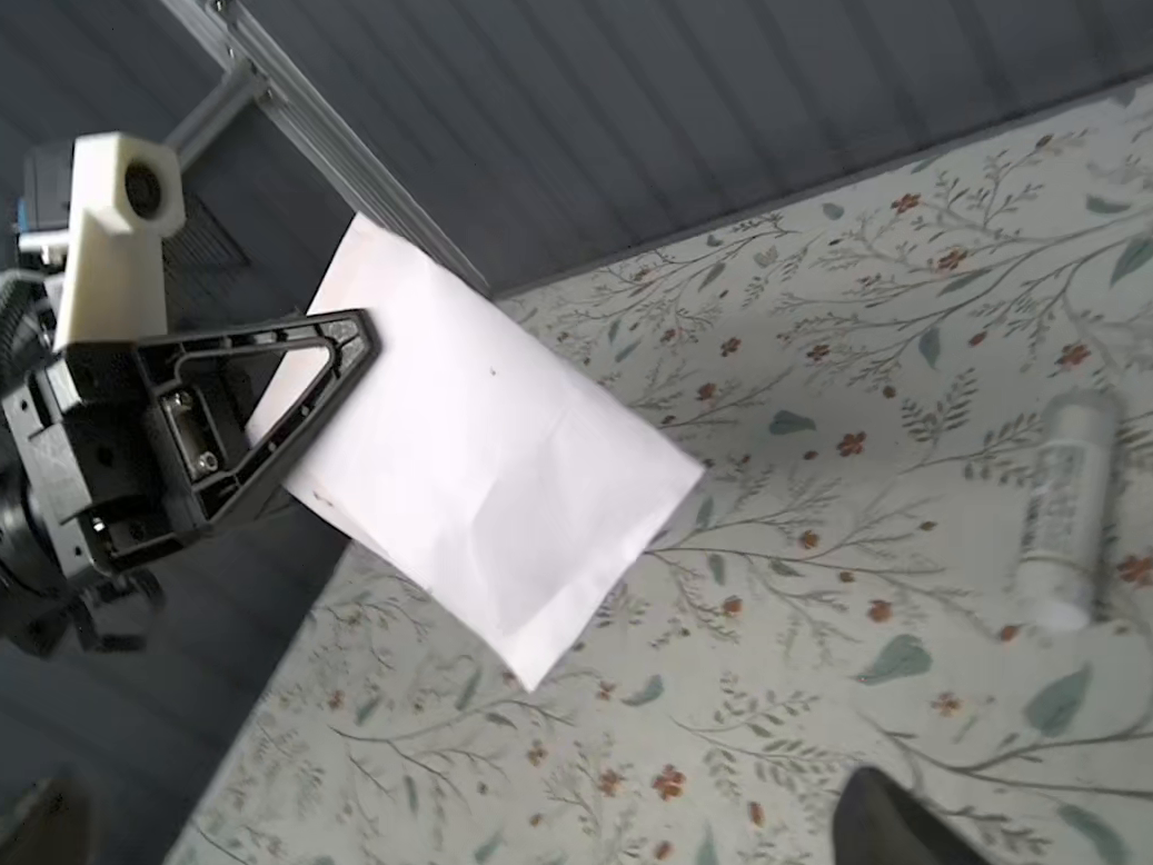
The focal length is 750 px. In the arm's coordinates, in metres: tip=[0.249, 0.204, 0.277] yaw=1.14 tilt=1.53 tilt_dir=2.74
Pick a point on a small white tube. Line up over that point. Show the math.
Small white tube: at (1070, 483)
Spot straight below the gripper: below the image
Error right in the image ≈ 0.135 m
Error up in the image ≈ 0.188 m
Image right, in the arm's axes = (cos(yaw), sin(yaw)) = (cos(1.14), sin(1.14)) = (0.418, 0.909)
Image up, in the arm's axes = (-sin(yaw), cos(yaw)) = (-0.909, 0.418)
Move = error right × image right + error up × image up = 0.135 × (0.418, 0.909) + 0.188 × (-0.909, 0.418) = (-0.114, 0.201) m
Target = tip + move = (0.249, 0.204) + (-0.114, 0.201) = (0.135, 0.405) m
Distance to move = √((-0.114)² + 0.201²) = 0.231 m
Lined up already (within 0.02 m)? 0.231 ≥ 0.02, so no
